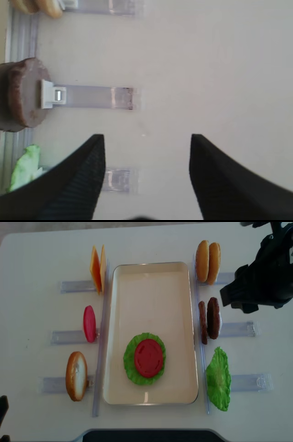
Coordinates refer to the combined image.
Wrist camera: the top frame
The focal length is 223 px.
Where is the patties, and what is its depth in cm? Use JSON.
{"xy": [25, 94], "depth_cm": 25.9}
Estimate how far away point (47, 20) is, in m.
0.34
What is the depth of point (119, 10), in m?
0.35
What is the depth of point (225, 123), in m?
0.35
